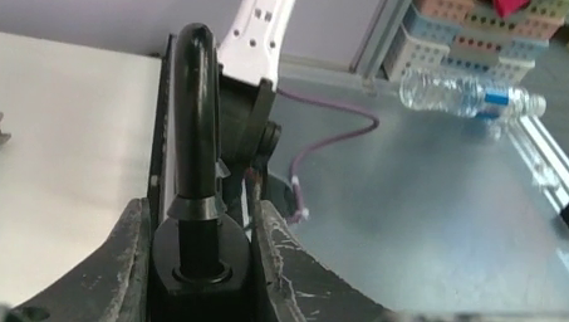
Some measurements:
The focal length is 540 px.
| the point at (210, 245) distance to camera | 4 in |
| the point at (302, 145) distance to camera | 27 in |
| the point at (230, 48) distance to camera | 19 in |
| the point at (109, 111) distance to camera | 25 in |
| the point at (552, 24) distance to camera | 32 in |
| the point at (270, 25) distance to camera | 19 in |
